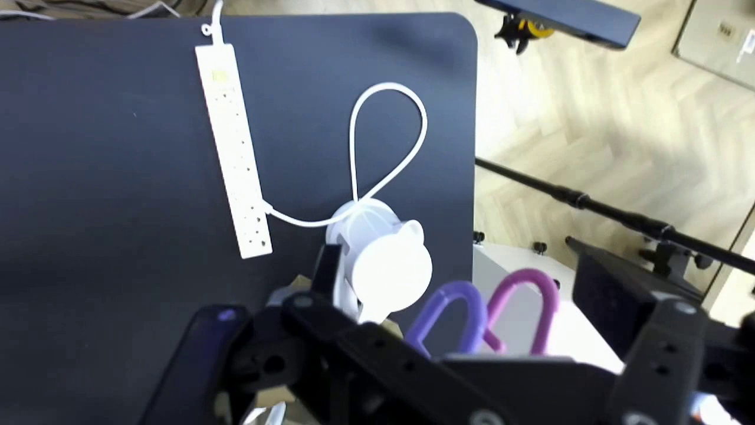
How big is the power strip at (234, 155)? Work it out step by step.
True size ≈ 32.8 cm
Edges: (213, 44), (254, 256)
Size in pixels = sqrt((254 - 213)^2 + (256 - 44)^2) = 216 px
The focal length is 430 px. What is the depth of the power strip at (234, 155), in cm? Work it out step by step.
Depth = focal length * true size / size in pixels = 430 * 32.8 / 216 = 65.3 cm
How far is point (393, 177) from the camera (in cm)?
77.4
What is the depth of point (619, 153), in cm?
189.6
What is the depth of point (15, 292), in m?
0.647
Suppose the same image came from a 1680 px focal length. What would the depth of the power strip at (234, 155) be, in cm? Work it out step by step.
Depth = focal length * true size / size in pixels = 1680 * 32.8 / 216 = 255.1 cm
